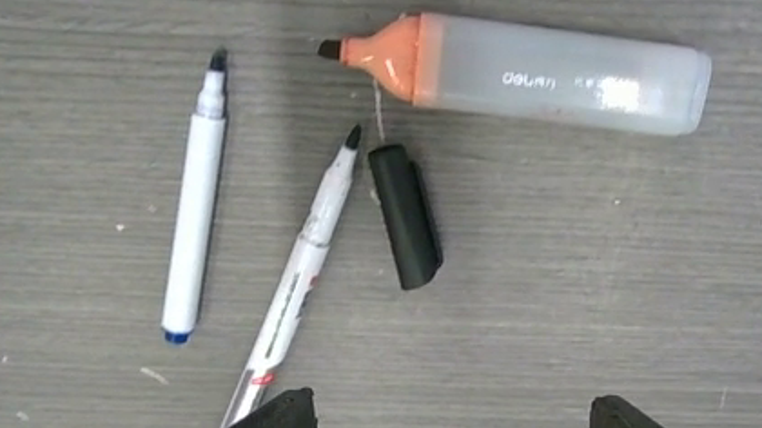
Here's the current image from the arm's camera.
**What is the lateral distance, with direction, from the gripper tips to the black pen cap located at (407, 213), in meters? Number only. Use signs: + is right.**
-0.013

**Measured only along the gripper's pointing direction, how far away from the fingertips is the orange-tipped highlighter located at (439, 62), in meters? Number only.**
0.086

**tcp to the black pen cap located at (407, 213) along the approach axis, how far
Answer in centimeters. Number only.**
7.2

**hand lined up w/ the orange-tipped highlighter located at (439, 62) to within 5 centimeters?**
Yes

